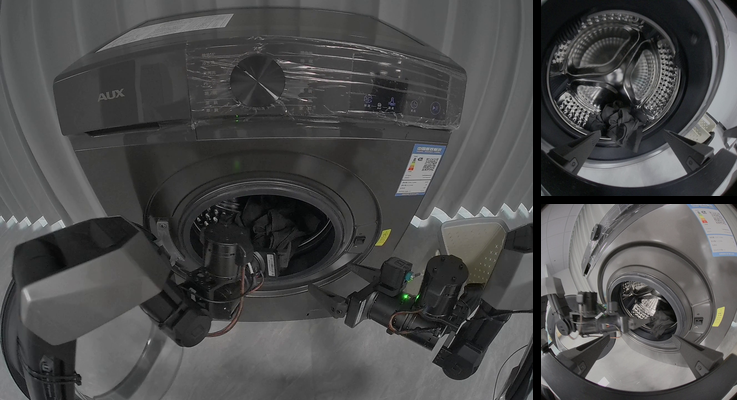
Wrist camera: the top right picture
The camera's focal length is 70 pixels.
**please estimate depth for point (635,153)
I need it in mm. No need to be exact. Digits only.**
161

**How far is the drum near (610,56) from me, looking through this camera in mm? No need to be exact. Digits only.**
239

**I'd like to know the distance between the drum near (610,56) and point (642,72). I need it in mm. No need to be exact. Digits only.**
189

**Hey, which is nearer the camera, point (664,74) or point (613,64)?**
point (613,64)

